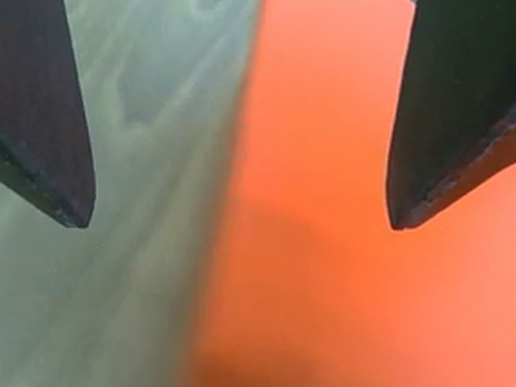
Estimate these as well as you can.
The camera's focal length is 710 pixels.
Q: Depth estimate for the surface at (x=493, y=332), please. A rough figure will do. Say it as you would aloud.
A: Twenty-two centimetres.
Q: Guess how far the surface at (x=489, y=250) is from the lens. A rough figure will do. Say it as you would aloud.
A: Twenty-four centimetres.
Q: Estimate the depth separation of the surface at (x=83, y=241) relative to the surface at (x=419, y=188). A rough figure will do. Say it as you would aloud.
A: Nine centimetres.
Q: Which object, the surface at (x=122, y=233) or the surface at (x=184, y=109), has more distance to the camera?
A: The surface at (x=184, y=109).
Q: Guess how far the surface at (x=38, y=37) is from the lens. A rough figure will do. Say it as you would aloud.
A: Eleven centimetres.
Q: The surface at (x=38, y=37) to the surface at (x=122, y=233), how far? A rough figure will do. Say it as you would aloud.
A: Thirteen centimetres.
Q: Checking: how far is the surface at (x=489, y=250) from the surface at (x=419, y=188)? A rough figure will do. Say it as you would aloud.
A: Twelve centimetres.
